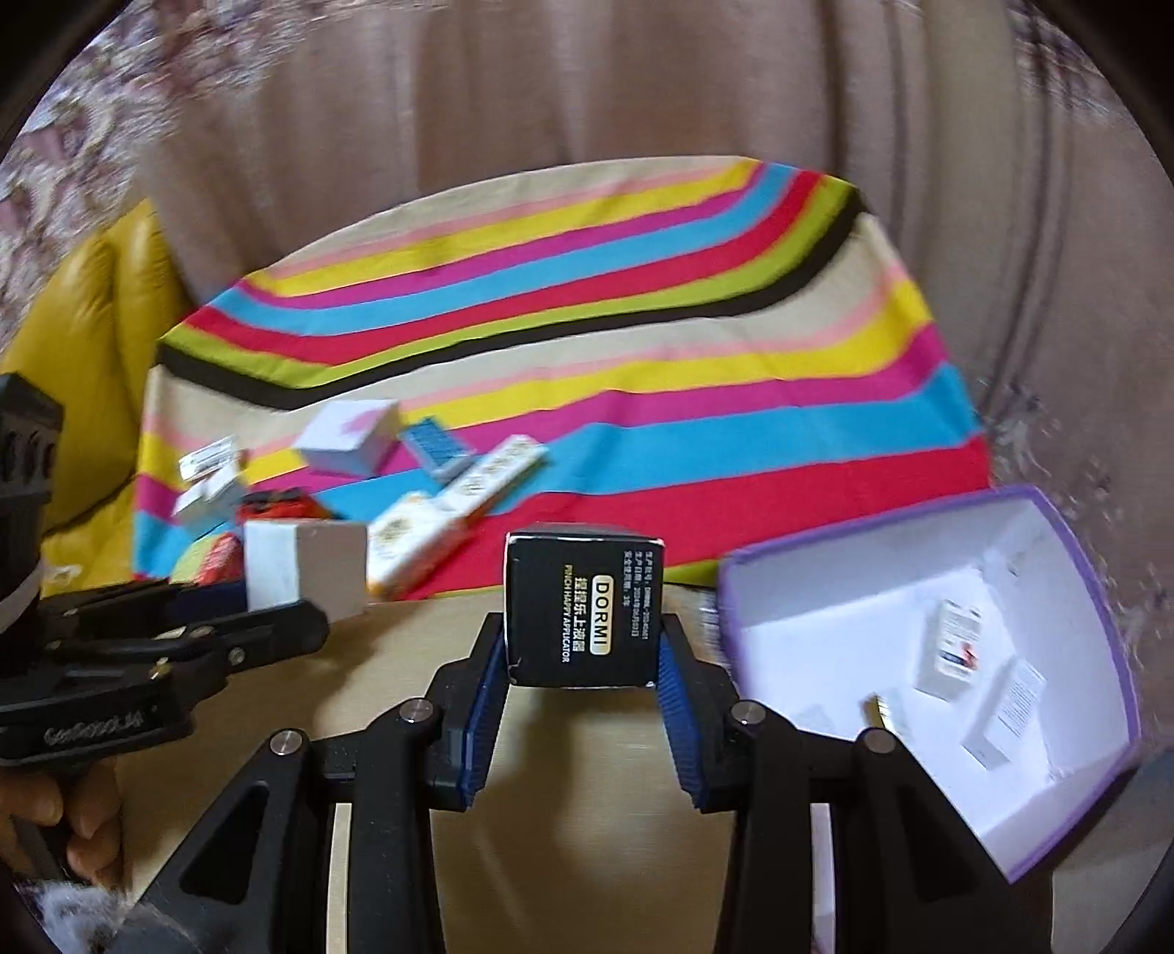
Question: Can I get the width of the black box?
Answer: Around 37 millimeters.

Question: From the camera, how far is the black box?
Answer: Around 108 millimeters.

